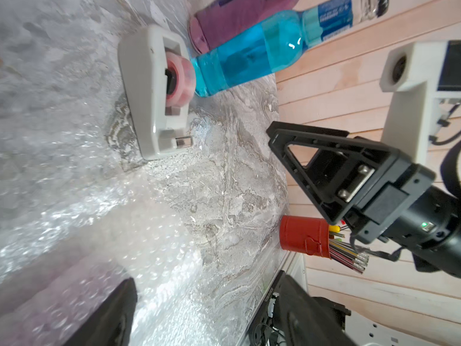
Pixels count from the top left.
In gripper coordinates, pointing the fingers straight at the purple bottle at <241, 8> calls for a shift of 4.0 cm right and 14.2 cm up.
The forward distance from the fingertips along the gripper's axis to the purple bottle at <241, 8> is 22.6 cm.
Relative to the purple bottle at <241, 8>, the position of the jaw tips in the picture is lower.
